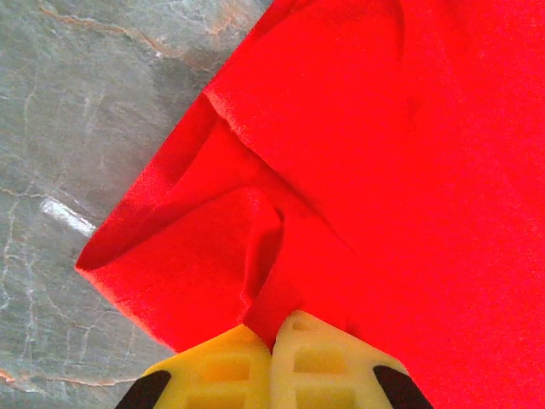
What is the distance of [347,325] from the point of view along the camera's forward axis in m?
0.119

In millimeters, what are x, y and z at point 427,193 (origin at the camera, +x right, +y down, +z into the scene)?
(54, -4, 113)

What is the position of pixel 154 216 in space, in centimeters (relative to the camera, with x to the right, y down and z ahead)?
(-3.5, 0.3, 10.3)

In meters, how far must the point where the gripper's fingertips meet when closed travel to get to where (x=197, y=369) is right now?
0.031

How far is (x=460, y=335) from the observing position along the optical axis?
5.24 inches

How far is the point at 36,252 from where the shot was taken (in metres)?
0.111

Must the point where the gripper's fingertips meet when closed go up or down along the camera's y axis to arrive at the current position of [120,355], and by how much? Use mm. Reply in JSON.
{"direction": "down", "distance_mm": 23}

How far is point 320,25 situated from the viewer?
0.098 meters

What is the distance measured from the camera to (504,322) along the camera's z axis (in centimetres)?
13.6

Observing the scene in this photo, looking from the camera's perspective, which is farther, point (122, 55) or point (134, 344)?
point (134, 344)

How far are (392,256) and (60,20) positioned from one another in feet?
0.413

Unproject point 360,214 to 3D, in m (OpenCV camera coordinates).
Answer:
(0.031, 0.003, 0.112)

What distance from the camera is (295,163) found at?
104 mm

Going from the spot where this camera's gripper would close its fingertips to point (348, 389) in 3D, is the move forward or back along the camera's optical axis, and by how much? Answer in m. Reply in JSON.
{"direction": "back", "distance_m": 0.036}

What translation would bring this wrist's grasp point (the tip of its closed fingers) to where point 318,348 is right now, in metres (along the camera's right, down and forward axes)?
(0.010, -0.004, -0.022)

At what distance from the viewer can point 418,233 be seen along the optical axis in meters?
0.117

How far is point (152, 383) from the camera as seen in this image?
0.060m

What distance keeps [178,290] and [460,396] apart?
5.14 inches

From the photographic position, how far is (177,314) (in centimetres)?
10.5

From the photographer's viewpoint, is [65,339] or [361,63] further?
[65,339]

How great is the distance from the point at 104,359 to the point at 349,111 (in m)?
0.127

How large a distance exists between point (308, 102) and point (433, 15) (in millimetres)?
47

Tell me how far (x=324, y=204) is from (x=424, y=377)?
0.291 ft

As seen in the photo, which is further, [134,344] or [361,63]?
[134,344]
